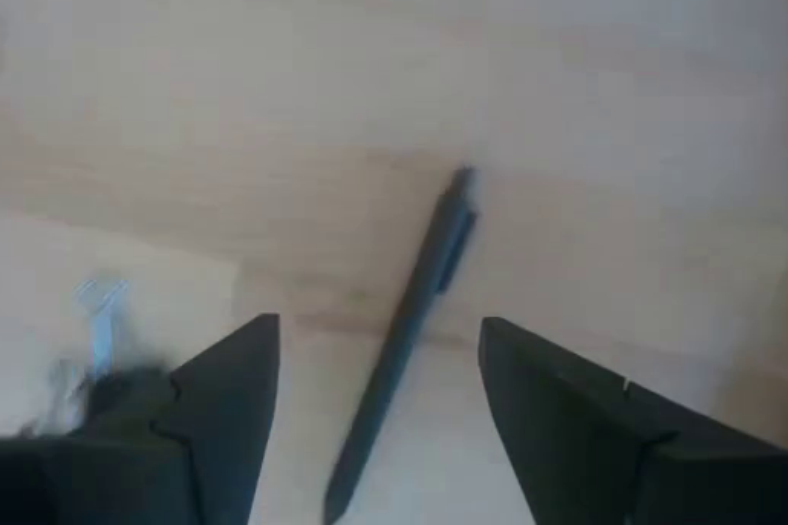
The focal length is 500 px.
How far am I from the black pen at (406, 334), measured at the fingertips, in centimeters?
7.0 cm
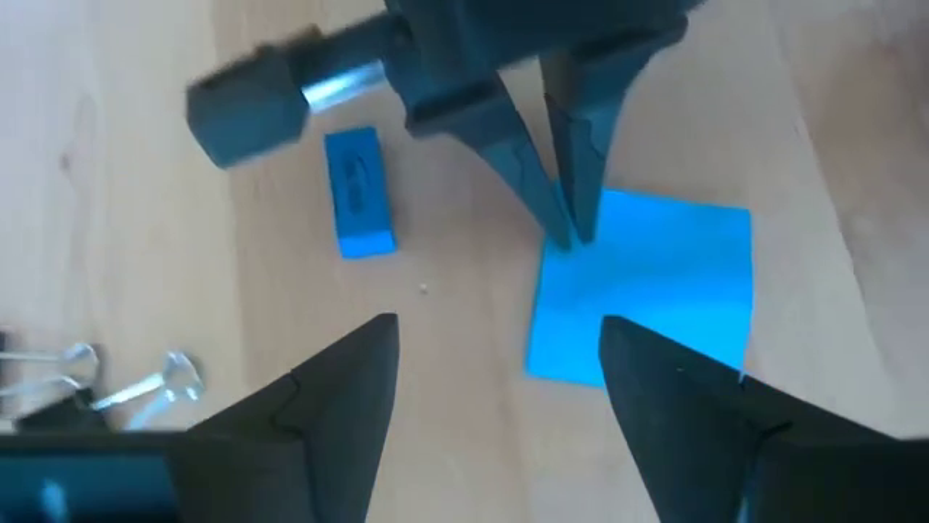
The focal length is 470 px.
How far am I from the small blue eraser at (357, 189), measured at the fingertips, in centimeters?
9.6 cm
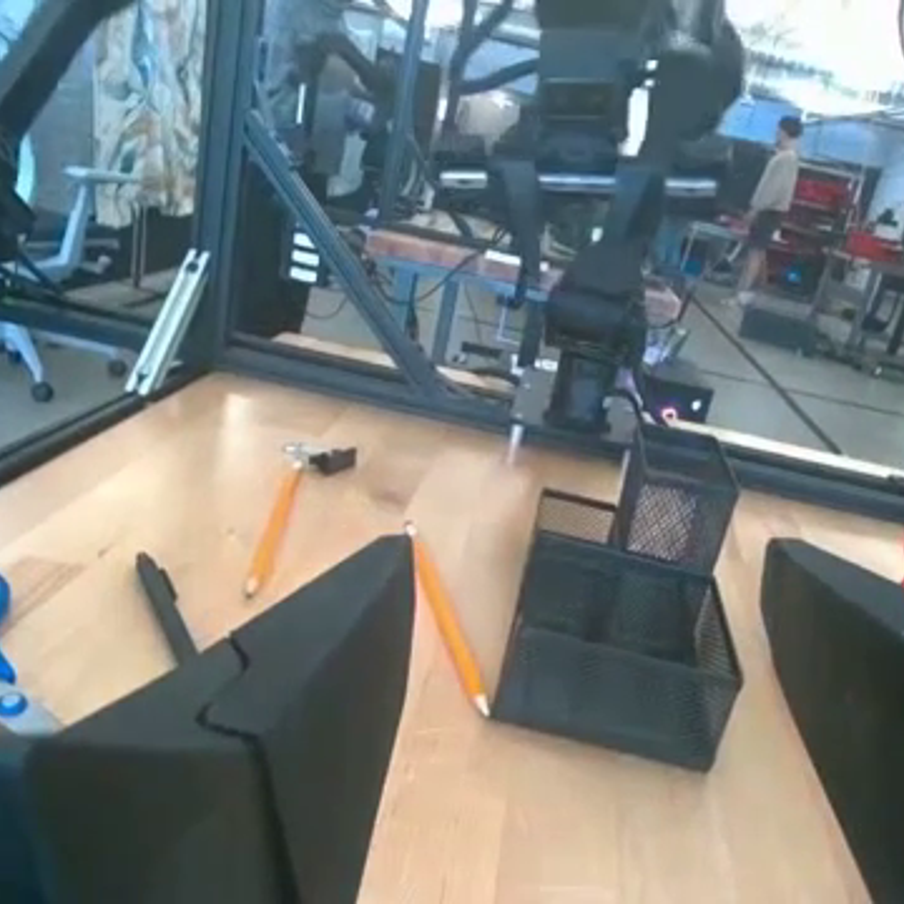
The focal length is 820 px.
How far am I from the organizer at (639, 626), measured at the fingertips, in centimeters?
39.2 cm
